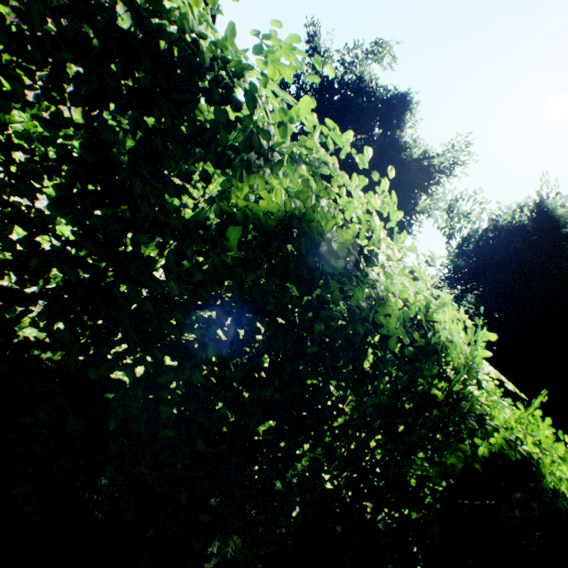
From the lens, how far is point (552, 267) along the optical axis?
1738 cm

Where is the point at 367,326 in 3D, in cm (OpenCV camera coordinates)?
(40, 20, 135)

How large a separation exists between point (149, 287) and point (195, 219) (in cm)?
28

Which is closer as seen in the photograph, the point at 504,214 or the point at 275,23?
the point at 275,23

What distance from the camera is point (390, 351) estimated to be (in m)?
1.53

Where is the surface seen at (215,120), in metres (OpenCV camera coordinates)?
(-0.23, -0.54, 0.94)

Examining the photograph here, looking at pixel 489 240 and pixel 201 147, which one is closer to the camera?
pixel 201 147

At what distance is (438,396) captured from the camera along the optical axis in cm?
243

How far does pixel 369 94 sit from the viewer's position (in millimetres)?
30797

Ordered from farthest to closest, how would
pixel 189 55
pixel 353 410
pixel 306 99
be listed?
pixel 353 410 > pixel 306 99 > pixel 189 55

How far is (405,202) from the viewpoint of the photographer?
29172 millimetres

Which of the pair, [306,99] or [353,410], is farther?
[353,410]

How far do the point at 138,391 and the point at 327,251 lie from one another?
38.3 inches

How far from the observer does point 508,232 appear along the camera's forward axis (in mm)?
21312

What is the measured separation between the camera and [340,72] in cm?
3434

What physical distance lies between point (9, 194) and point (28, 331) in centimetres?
97

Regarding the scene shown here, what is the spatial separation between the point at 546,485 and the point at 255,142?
4313mm

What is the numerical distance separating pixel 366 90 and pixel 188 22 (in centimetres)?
3553

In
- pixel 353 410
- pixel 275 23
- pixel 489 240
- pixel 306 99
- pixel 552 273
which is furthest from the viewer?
pixel 489 240

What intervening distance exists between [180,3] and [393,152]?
34.2 metres

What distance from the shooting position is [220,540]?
1594 mm

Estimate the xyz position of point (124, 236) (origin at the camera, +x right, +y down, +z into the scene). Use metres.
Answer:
(-0.56, -0.17, 1.00)

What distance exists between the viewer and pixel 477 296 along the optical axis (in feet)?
78.3
